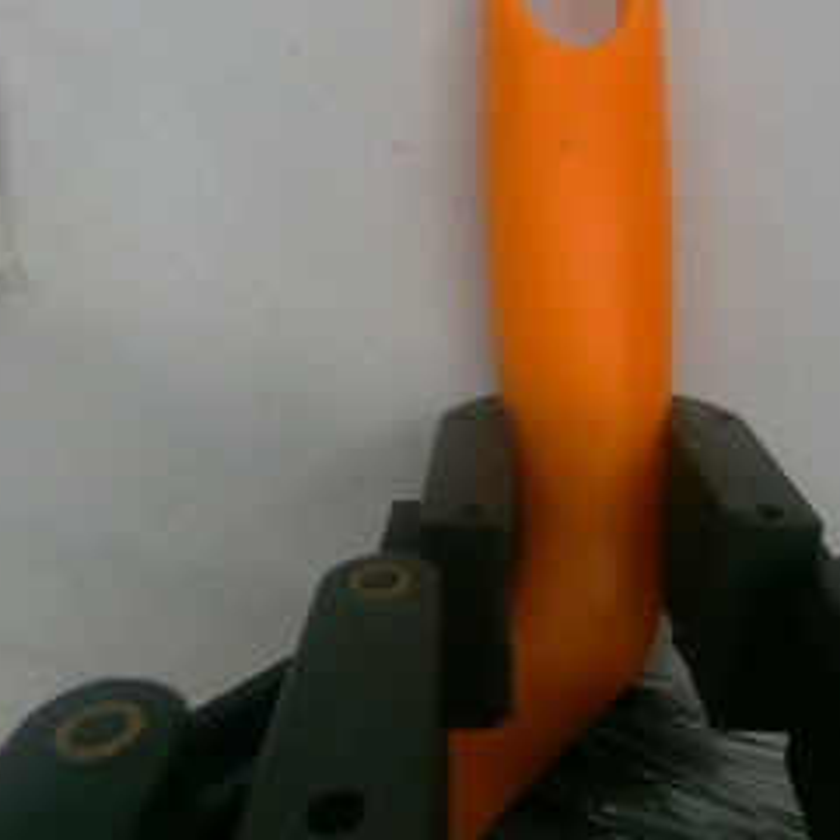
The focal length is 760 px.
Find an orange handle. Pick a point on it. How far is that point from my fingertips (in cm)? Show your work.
Where the fingertips would meet: pixel (576, 463), depth ≈ 11.2 cm
Orange handle: pixel (572, 99), depth ≈ 8.4 cm
Forward = object depth - fingertip depth = 8.4 - 11.2 = -2.8 cm
Right of the fingertips ≈ -0.3 cm
Down from the fingertips ≈ -4.2 cm
Straight-line distance = sqrt(forward^2 + right^2 + down^2) = sqrt((-2.8)^2 + (-0.3)^2 + (-4.2)^2) = 5.1 cm
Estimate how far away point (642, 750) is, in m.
0.09
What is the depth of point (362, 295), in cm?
10.9
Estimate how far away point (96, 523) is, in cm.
10.7
